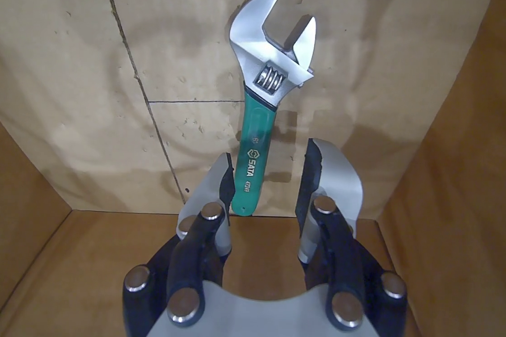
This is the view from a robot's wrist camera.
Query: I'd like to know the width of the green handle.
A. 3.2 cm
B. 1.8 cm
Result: B
